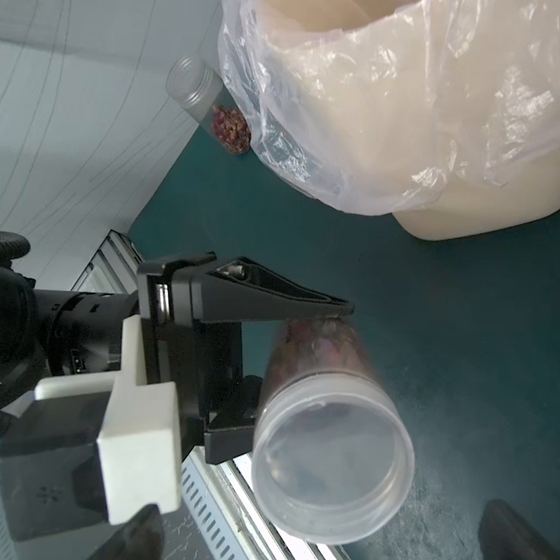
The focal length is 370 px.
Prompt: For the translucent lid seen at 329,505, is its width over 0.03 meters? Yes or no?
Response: Yes.

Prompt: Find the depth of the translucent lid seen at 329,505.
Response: 0.132 meters.

